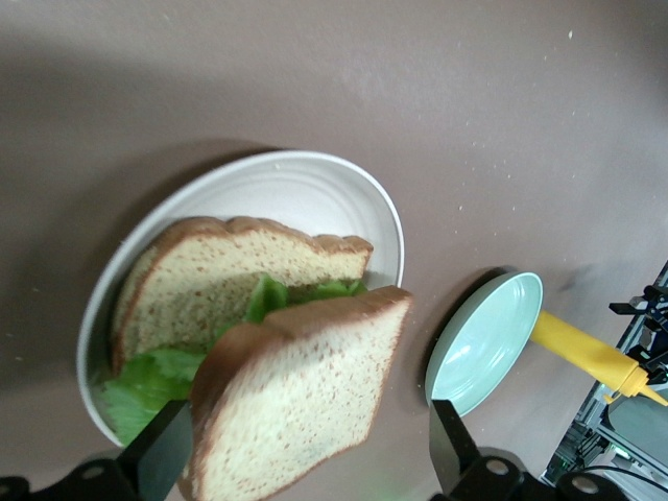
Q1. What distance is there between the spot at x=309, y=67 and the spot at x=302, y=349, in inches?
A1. 5.5 in

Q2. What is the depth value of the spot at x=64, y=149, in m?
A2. 0.156 m

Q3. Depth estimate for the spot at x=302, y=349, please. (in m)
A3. 0.182 m

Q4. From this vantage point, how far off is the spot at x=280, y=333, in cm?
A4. 17.8 cm

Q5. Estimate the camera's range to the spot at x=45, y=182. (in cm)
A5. 15.6 cm

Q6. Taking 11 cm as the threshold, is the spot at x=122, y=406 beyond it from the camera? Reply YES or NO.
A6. YES

